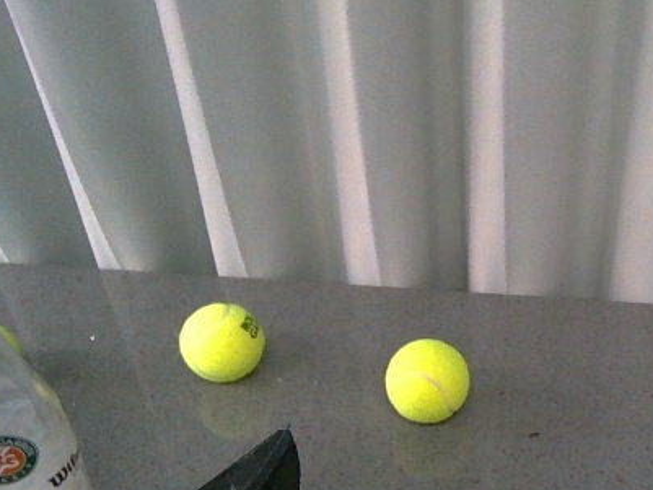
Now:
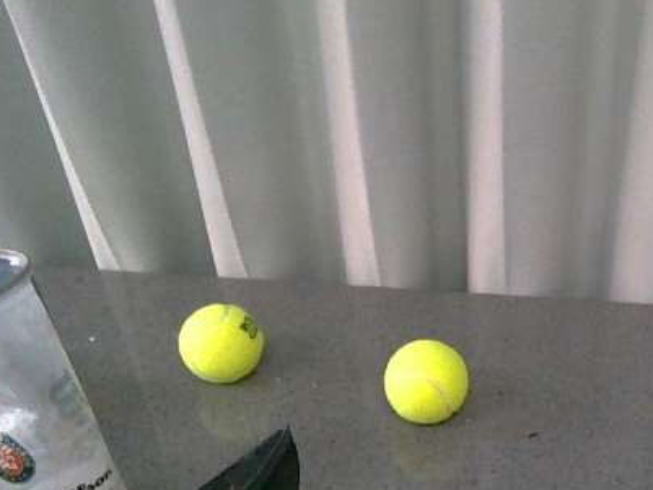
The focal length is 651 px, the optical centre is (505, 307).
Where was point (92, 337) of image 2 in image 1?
[92, 336]
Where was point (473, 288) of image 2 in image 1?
[473, 288]
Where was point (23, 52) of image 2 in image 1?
[23, 51]
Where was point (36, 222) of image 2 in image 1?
[36, 220]
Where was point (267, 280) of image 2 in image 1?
[268, 279]
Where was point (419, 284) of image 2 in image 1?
[419, 283]
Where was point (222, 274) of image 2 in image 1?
[222, 273]
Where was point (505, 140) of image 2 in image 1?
[506, 140]
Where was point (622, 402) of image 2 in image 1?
[623, 402]
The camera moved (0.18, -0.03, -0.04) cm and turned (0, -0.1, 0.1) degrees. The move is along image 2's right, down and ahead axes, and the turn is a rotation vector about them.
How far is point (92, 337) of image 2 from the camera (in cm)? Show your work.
In image 1: (92, 336)
Lens distortion: small
With the camera's turn undone = (92, 336) rotated by (0, 0.1, -0.1) degrees = (94, 337)
Disparity in x = 94 - 92 = 2 px, too small to triangulate
Depth ≈ 63.1 cm
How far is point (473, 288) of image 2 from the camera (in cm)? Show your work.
In image 1: (473, 288)
Lens distortion: small
With the camera's turn undone = (473, 288) rotated by (0, 0.1, -0.1) degrees = (474, 288)
Disparity in x = 474 - 473 = 1 px, too small to triangulate
Depth ≈ 74.0 cm
